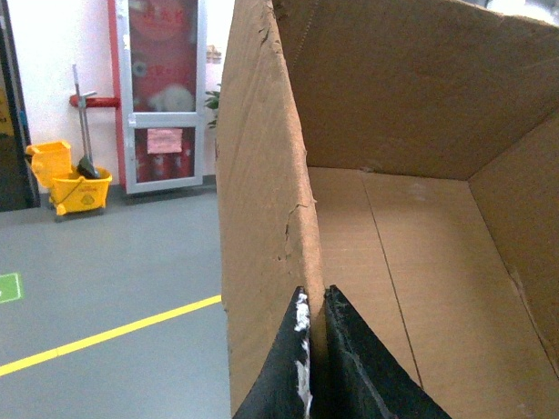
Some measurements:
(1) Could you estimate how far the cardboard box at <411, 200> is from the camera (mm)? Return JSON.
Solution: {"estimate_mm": 394}
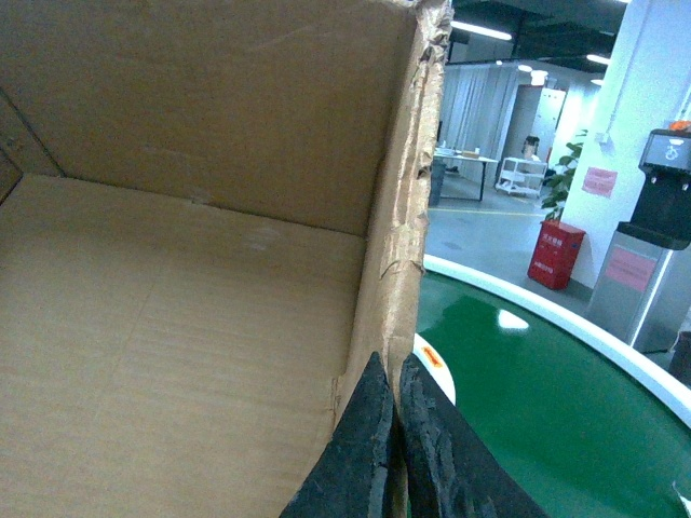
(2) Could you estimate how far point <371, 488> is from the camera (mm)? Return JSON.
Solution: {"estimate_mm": 63}
